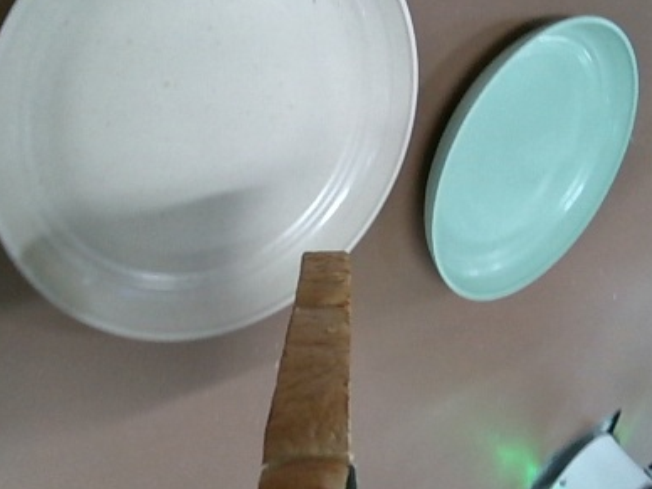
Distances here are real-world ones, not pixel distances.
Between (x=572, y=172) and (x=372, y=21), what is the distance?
25.6cm

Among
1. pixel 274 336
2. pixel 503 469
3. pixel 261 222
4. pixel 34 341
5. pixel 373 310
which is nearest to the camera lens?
pixel 34 341

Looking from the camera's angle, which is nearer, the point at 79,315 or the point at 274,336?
the point at 79,315

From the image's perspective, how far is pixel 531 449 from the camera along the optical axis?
2.531 feet

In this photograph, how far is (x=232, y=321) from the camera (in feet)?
1.117

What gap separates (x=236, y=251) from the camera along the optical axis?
0.334 metres

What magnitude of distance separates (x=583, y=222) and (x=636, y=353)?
16.64 inches

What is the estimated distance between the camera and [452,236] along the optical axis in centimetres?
44.4

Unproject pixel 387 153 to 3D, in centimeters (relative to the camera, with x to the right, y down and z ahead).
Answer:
(3.4, -4.9, 35.5)

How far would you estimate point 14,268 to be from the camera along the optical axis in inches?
10.98

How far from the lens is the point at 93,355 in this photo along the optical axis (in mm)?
323

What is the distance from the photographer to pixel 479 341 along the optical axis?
0.559 meters

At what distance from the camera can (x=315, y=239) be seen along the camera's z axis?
35.7cm

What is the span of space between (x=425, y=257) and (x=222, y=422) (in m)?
0.175

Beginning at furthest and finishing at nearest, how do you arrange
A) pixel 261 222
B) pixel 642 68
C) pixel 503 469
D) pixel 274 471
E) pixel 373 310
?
pixel 503 469 > pixel 642 68 > pixel 373 310 > pixel 261 222 > pixel 274 471

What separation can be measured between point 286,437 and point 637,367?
2.842 feet

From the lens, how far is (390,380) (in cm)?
50.0

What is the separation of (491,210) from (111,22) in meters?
0.301

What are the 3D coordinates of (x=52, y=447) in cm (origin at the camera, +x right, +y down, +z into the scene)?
(-13.9, 10.4, 33.4)

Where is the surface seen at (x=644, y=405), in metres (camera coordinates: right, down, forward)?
(0.501, 0.253, 0.996)

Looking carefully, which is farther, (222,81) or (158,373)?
(158,373)

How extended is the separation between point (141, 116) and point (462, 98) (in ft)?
0.683
